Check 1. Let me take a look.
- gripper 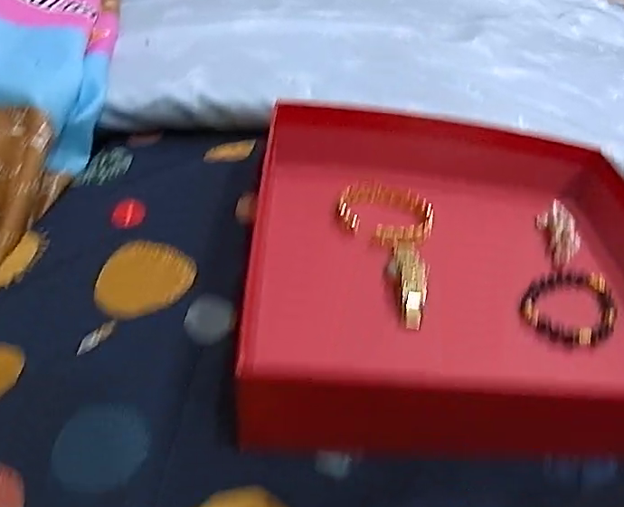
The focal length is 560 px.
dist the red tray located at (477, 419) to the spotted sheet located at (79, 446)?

15.5 centimeters

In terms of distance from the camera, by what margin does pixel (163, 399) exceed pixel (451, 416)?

3.4 centimeters

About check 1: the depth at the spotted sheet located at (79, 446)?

19.9 centimeters

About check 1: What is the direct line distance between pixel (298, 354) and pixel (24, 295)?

15.3 centimeters

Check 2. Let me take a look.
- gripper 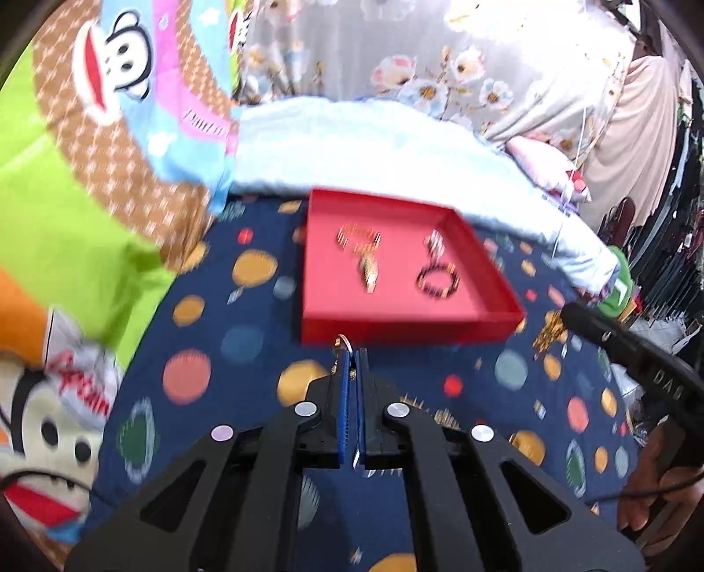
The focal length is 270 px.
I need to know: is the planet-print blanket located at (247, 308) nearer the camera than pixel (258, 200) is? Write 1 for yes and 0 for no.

1

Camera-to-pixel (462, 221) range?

39.4 centimeters

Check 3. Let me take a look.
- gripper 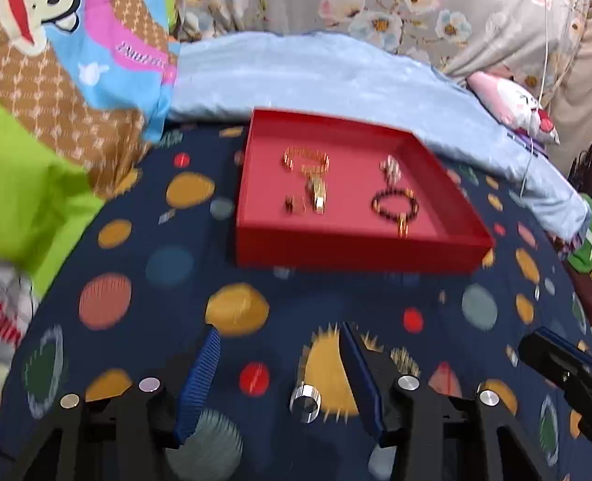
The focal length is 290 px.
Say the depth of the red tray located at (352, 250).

22.0 centimeters

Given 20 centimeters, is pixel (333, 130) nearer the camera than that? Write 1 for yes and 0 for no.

0

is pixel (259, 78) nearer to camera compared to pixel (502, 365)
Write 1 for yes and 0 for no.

0

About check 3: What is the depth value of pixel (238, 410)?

15.1 centimeters

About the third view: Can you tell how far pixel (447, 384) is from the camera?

18.1 centimeters

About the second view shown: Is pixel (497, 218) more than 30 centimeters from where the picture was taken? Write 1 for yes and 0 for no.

1

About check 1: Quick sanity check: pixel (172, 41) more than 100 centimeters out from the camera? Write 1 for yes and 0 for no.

0

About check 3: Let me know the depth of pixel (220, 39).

77.7 centimeters

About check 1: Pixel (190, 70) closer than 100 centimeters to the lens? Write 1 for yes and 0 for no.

1

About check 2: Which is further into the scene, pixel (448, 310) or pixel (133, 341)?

Pixel (448, 310)

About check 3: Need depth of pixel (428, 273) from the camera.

25.4 centimeters

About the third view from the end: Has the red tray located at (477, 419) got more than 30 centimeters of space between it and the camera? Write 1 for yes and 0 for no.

0

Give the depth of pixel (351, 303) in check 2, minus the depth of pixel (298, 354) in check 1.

4.8 centimeters

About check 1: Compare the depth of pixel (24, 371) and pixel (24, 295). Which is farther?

Pixel (24, 295)

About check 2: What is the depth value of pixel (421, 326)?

23.8 centimeters

